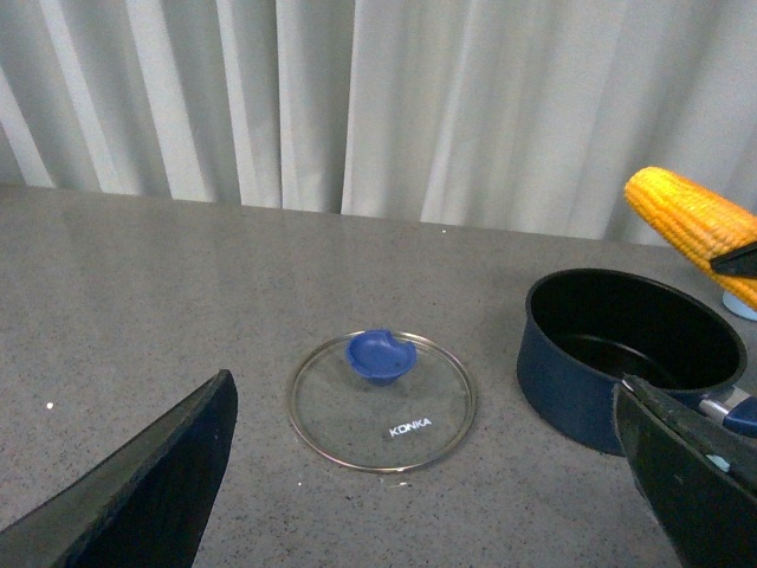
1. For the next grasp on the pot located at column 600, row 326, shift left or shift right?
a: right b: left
a
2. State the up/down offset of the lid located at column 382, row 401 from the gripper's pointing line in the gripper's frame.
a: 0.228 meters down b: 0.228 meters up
a
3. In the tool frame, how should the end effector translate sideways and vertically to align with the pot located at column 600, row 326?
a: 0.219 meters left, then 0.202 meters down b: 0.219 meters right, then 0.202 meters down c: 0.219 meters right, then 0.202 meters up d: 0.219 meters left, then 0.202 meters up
b
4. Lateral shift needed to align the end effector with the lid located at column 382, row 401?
0.004 meters left
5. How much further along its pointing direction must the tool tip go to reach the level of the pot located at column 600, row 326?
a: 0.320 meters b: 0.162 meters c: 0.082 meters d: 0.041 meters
a
